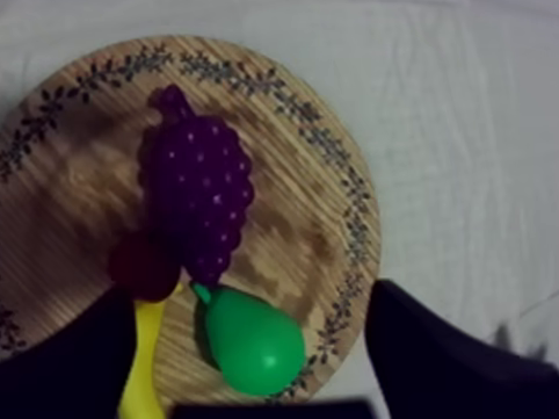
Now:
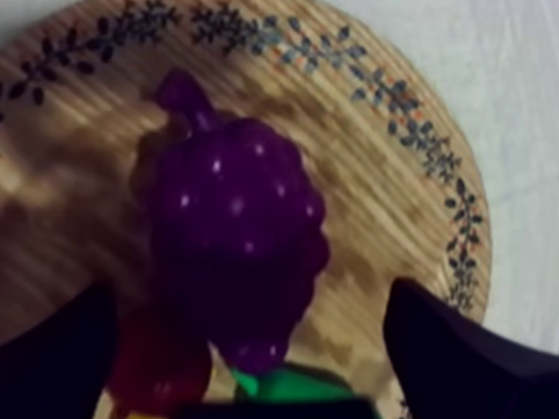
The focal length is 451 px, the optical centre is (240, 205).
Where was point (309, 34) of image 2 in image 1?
[249, 72]
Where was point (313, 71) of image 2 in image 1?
[251, 95]
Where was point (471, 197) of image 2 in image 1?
[360, 180]
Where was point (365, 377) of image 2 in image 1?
[289, 308]
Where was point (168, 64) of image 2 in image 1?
[165, 85]
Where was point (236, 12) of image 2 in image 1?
[206, 57]
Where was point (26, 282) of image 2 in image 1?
[62, 216]
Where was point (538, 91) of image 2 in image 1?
[419, 113]
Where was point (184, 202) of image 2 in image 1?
[171, 156]
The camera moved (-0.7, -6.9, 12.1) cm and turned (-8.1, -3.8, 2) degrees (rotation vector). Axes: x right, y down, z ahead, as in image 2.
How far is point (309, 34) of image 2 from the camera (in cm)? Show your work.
Same point in image 1: (249, 72)
Lens distortion: too large to triangulate
Estimated depth ≈ 19.3 cm
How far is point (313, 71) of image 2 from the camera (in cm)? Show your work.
Same point in image 1: (251, 95)
Lens distortion: small
Without the rotation = (251, 95) rotated by (8.1, 3.8, -2) degrees = (277, 23)
Disparity in y = 23 − 71 = -48 px
Pixels from centre = 23 − 205 = -182 px
Depth = (focal length × move down − pixels from centre × move ahead) / disparity = (451 × (-6.9) − (-182) × 12.1) / (-48) = (-3111.9 − (-2202.2)) / (-48) = -909.7 / (-48) = 19.0 cm
